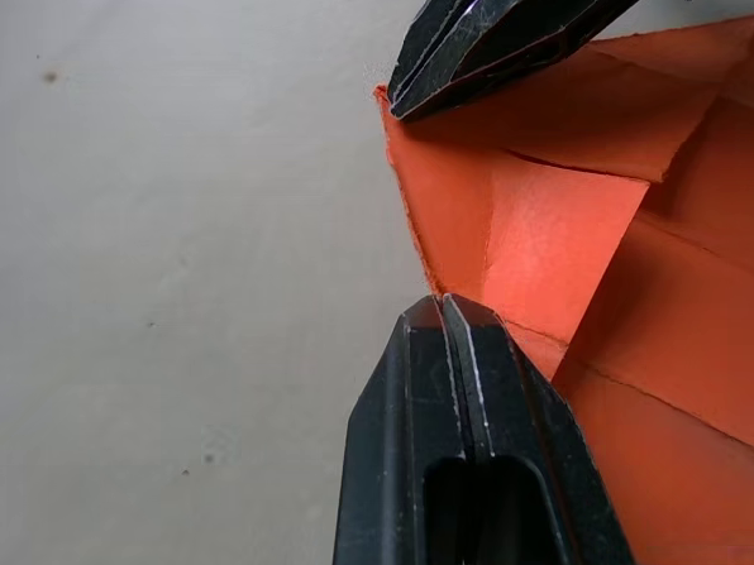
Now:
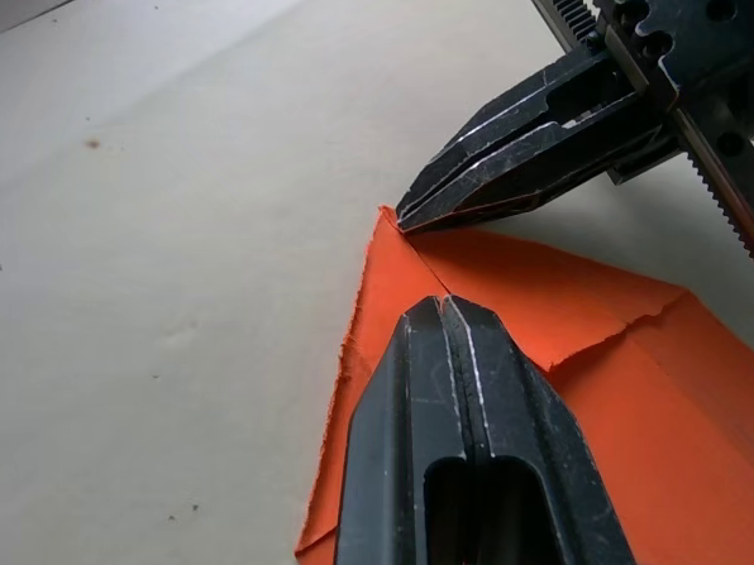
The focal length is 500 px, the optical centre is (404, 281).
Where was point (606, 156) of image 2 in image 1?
out of view
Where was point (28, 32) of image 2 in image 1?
out of view
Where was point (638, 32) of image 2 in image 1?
out of view
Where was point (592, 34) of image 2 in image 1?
out of view
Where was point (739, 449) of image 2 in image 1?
out of view
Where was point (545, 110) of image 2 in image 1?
out of view
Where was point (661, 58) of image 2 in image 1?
out of view
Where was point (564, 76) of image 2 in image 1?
out of view
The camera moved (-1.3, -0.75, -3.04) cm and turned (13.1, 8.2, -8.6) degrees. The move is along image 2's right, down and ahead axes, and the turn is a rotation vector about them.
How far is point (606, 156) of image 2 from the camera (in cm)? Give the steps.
In image 1: out of view, so can't triangulate
Estimated depth ≈ 12.8 cm
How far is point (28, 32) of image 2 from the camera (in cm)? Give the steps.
In image 1: out of view, so can't triangulate
Estimated depth ≈ 18.4 cm
